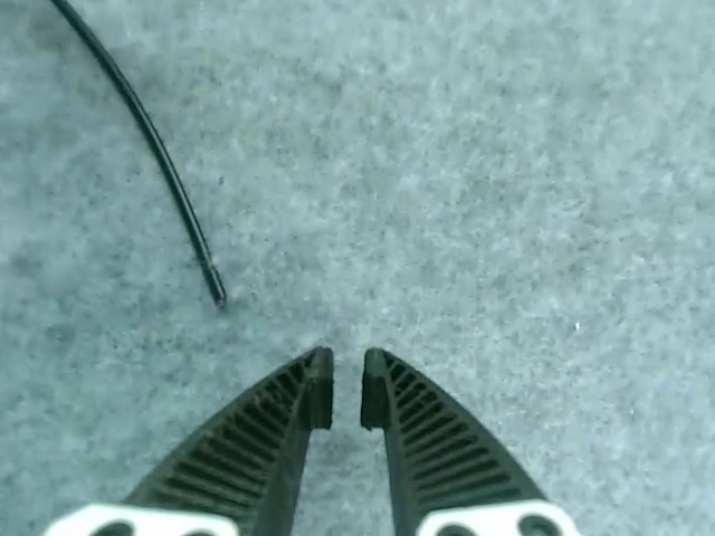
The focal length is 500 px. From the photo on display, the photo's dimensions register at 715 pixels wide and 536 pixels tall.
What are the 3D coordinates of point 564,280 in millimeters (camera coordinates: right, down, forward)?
(54, 3, 141)

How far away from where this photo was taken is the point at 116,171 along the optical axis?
0.452 ft

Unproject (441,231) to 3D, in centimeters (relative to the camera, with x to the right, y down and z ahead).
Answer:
(2.0, -1.0, 14.1)

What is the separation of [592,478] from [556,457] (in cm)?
1.1

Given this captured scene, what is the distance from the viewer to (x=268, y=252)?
0.138m

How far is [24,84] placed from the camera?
5.44 inches

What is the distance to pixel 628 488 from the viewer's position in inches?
5.34

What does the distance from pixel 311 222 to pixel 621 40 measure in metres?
0.107

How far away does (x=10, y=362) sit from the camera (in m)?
0.131

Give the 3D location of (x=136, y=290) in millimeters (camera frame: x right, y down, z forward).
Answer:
(-62, 6, 135)

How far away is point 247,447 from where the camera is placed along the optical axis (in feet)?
0.302

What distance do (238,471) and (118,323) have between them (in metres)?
0.068

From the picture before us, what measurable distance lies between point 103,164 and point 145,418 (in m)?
0.069

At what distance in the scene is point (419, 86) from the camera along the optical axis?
14.3cm

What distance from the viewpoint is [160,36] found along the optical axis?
5.57 inches

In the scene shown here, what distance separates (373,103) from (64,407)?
0.115 metres

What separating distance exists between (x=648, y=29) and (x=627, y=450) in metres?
0.123

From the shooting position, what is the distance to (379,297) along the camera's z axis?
138 millimetres

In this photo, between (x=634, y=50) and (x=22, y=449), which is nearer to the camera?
(x=22, y=449)
